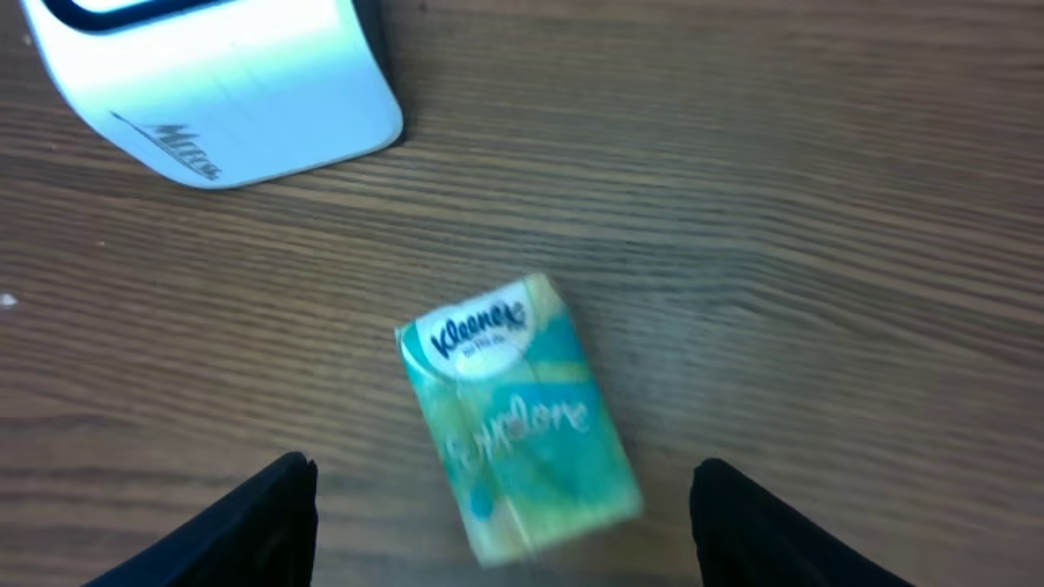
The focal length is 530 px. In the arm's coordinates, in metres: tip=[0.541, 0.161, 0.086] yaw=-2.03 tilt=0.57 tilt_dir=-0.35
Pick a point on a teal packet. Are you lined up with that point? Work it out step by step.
Teal packet: at (524, 432)
Going straight down, the gripper lands at: (531, 440)
Error right in the image ≈ -0.002 m
Error up in the image ≈ 0.001 m
Image right, in the arm's axes = (cos(yaw), sin(yaw)) = (cos(-2.03), sin(-2.03)) = (-0.443, -0.896)
Image up, in the arm's axes = (-sin(yaw), cos(yaw)) = (0.896, -0.443)
Move = error right × image right + error up × image up = -0.002 × (-0.443, -0.896) + 0.001 × (0.896, -0.443) = (0.002, 0.001) m
New position = tip + move = (0.541, 0.161) + (0.002, 0.001) = (0.543, 0.162) m
Length of the move = √(0.002² + 0.001²) = 0.002 m
Lined up (within 0.02 m)? 0.002 < 0.02, so yes
